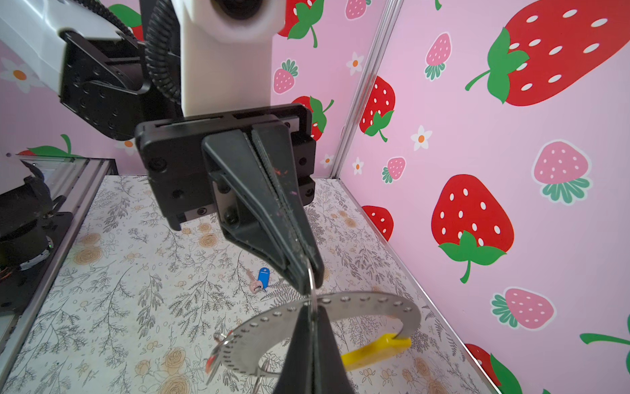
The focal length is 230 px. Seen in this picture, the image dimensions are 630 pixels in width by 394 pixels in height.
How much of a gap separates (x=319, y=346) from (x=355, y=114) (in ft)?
2.69

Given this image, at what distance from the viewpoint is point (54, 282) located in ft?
1.22

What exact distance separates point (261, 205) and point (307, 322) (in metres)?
0.05

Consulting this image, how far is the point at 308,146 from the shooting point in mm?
163

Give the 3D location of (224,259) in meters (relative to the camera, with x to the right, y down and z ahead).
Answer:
(-0.196, 0.126, 0.491)

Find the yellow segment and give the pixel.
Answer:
(376, 347)

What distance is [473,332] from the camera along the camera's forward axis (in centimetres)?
49.7

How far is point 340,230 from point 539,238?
418mm

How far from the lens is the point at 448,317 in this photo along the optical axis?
21.49 inches

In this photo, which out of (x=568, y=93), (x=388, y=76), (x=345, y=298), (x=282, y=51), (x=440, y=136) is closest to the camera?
(x=345, y=298)

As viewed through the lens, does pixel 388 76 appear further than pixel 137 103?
Yes

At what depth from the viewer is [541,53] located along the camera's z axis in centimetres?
39.4

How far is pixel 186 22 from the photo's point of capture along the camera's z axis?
3.79 inches

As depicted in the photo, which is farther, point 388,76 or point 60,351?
point 388,76

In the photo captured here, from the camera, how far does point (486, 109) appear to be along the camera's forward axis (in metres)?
0.47

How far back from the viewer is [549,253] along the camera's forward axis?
0.39 meters

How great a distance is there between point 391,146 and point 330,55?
32.3 centimetres

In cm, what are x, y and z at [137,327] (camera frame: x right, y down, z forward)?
(-28.0, 19.2, 35.7)

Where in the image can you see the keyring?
(364, 302)
